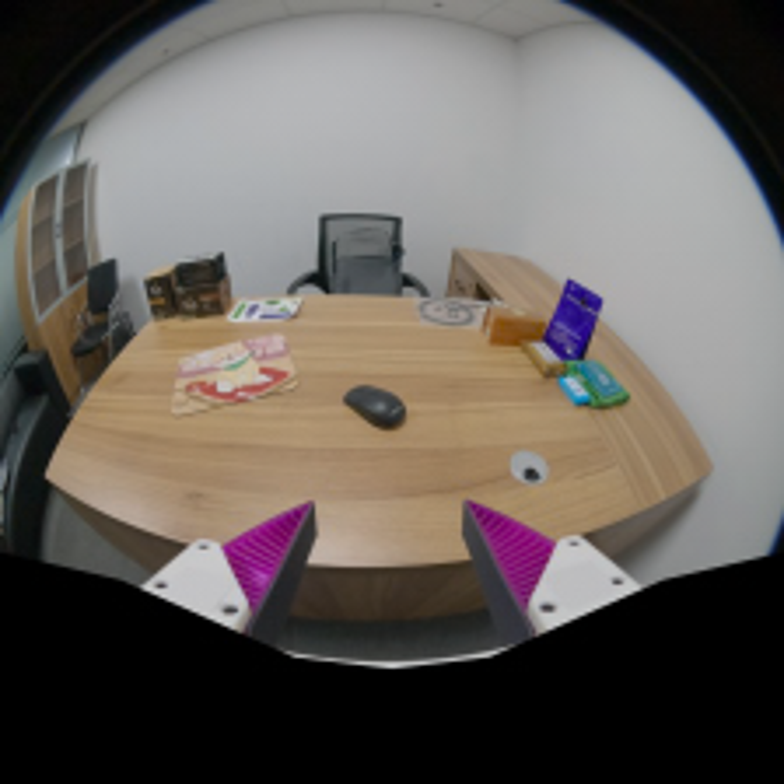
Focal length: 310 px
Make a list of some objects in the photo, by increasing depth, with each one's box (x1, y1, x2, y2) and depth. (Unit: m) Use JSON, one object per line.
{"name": "black computer mouse", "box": [343, 385, 406, 430], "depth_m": 0.474}
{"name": "cartoon placemat", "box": [172, 332, 298, 416], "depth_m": 0.565}
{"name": "green snack package", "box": [567, 360, 630, 406], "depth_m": 0.567}
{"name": "blue small packet", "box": [556, 374, 592, 406], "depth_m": 0.592}
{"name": "tan small box", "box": [522, 340, 567, 378], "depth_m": 0.624}
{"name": "purple package", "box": [542, 280, 602, 360], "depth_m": 0.658}
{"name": "brown cardboard box", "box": [144, 266, 178, 318], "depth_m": 0.675}
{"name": "tan small box", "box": [483, 304, 546, 346], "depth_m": 0.689}
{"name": "brown cardboard box", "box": [175, 276, 231, 318], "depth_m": 0.700}
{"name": "white booklet", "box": [228, 298, 301, 322], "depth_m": 0.790}
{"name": "black office chair", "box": [287, 214, 430, 298], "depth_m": 1.331}

